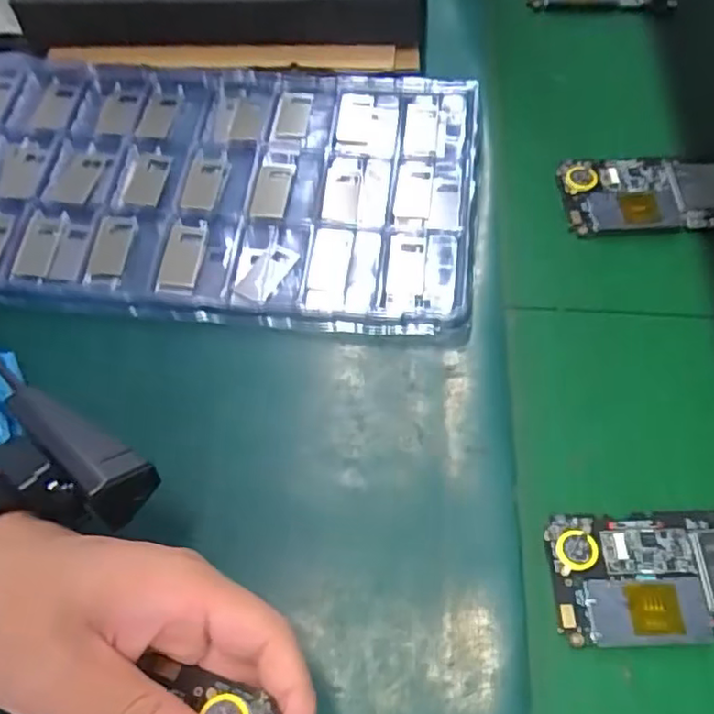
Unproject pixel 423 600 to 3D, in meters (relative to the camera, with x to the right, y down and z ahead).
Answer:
(0.033, 0.121, 0.307)

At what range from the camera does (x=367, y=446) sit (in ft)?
1.17

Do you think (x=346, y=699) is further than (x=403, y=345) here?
No

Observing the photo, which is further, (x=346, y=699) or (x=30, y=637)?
(x=346, y=699)

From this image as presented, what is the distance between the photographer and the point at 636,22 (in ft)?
1.85

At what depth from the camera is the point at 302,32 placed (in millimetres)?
503

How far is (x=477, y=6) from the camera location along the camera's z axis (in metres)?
0.59

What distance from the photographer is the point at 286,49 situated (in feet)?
1.68

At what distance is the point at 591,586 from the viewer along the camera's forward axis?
1.022 ft

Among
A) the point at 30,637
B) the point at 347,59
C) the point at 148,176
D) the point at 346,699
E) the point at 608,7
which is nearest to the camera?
the point at 30,637

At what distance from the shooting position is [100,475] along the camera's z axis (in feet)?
0.84

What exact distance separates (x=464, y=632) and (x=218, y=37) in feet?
1.48

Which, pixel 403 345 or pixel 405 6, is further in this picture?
pixel 405 6

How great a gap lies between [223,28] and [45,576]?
425mm

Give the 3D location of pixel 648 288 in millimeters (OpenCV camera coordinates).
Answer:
(187, -42, 421)

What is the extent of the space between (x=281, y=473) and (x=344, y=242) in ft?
0.51

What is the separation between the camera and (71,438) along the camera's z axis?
0.27 m

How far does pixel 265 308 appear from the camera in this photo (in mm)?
391

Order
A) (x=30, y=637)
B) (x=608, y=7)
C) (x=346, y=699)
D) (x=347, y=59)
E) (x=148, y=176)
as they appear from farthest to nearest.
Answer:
1. (x=608, y=7)
2. (x=347, y=59)
3. (x=148, y=176)
4. (x=346, y=699)
5. (x=30, y=637)

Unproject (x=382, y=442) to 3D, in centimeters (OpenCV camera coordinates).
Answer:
(1.4, 4.8, 35.6)

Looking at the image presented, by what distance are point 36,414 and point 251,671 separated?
14.2 centimetres

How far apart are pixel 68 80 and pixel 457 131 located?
0.29 meters
